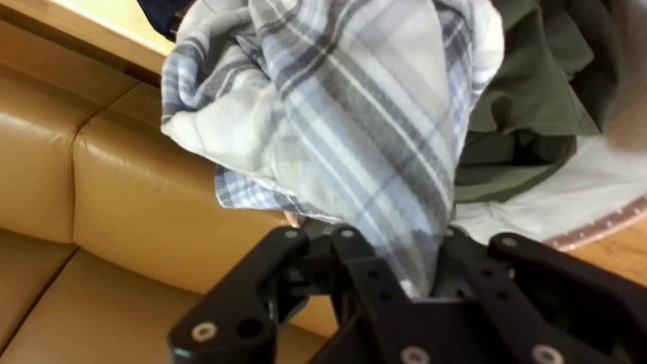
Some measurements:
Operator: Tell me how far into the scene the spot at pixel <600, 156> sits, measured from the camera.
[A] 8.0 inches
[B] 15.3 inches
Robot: B
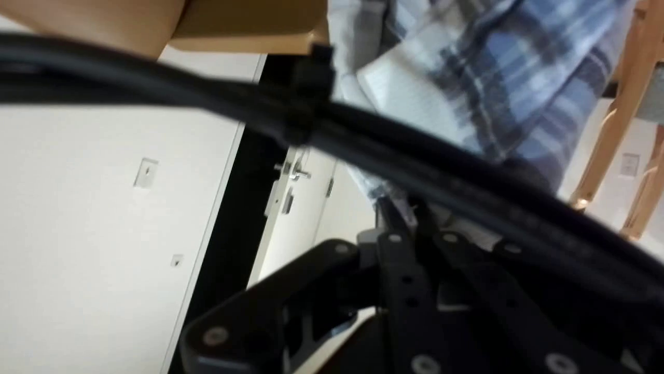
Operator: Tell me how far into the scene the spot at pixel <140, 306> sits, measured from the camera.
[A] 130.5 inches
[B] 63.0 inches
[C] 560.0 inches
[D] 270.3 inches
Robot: B
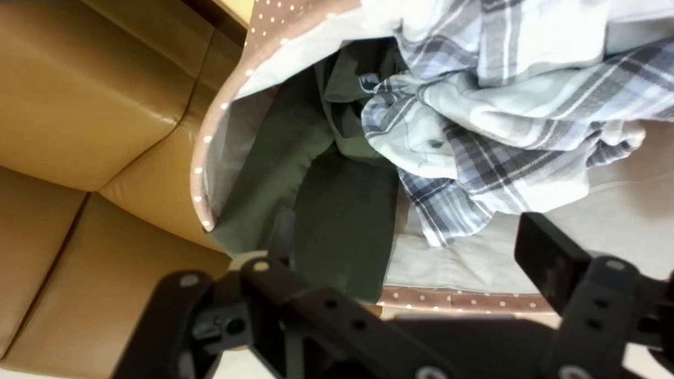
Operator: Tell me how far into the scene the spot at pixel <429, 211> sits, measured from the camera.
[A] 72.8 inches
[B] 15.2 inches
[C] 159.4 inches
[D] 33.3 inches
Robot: B
